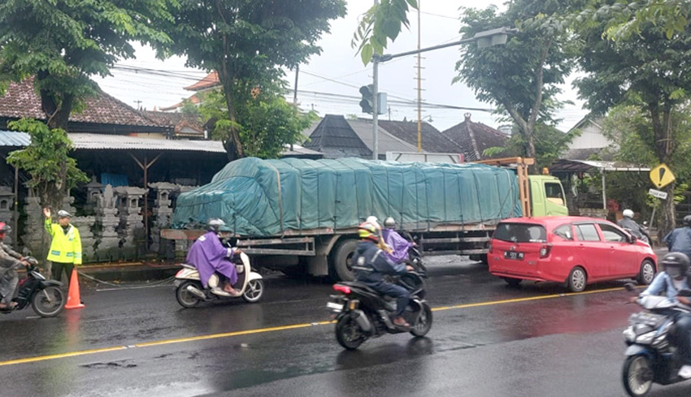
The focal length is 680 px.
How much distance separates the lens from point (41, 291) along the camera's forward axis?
10914 mm

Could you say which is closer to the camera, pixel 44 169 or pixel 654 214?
pixel 44 169

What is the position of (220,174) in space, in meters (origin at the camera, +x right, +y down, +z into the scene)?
(-2.88, -0.54, 15.67)

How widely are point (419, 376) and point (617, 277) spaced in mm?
8363

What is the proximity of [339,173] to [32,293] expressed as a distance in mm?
6699

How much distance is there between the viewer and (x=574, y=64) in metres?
26.1

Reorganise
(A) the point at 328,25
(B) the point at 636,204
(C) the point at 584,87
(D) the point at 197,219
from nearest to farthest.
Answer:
1. (D) the point at 197,219
2. (A) the point at 328,25
3. (C) the point at 584,87
4. (B) the point at 636,204

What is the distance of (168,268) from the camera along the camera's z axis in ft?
58.0

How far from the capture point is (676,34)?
2280 cm

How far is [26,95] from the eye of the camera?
22547mm

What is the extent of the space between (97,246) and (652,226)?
77.3ft

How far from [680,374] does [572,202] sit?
89.2ft

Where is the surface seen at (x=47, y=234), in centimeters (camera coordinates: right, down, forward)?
(-680, 82, 1552)

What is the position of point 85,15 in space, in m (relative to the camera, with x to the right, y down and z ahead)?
(-5.58, -3.94, 14.59)

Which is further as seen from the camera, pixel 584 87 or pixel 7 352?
pixel 584 87

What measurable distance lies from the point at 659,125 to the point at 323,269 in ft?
56.6

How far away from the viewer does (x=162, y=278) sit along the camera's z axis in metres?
16.8

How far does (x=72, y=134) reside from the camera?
2175 cm

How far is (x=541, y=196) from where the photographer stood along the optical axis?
1836 centimetres

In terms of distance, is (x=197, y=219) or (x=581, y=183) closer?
(x=197, y=219)

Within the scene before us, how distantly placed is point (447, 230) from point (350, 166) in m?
2.96

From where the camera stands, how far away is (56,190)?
1555 cm

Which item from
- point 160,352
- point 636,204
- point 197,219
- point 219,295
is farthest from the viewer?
point 636,204
